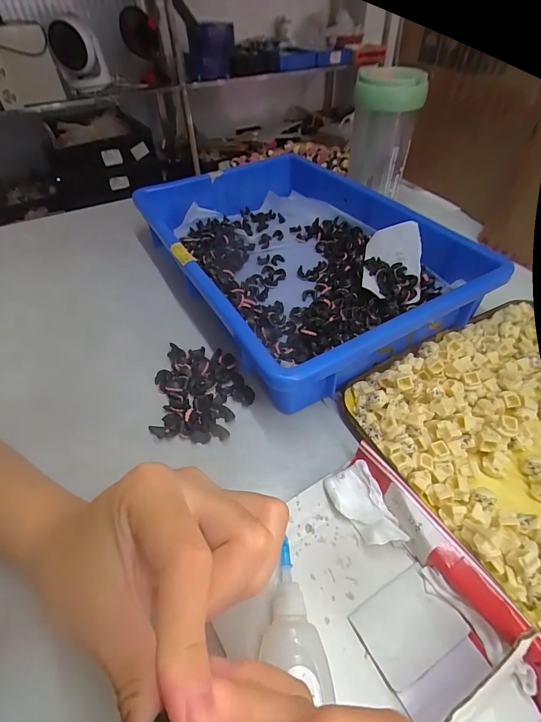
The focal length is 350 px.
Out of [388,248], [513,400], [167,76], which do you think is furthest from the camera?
[167,76]

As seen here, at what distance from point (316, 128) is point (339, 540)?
2.742 metres

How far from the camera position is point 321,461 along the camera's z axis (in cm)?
25.7

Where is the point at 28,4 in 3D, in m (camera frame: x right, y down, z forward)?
(-1.148, -1.695, 1.667)

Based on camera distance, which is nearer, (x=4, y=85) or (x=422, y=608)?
(x=422, y=608)

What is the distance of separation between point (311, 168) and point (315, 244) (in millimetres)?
116

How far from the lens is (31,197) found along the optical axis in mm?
1896

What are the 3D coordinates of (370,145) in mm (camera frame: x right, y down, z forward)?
(127, -275, 446)

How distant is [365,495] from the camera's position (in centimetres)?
23.1

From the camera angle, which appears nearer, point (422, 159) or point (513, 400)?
point (513, 400)

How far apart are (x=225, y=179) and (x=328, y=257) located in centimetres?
18.7

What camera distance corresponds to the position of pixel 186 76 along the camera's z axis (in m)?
1.849

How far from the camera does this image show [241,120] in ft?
7.701

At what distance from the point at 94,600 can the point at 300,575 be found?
0.398 feet

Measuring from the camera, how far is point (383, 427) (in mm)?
248

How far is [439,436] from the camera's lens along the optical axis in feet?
0.807

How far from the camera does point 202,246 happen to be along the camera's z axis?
0.436m

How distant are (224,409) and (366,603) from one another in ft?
0.524

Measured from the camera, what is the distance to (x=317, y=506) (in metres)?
0.233

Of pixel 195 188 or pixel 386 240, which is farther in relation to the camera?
pixel 195 188

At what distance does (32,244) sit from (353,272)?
0.431 m

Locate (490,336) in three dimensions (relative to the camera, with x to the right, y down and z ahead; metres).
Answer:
(0.197, -0.022, 0.314)

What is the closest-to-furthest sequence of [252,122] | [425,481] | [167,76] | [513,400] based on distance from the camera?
[425,481] → [513,400] → [167,76] → [252,122]
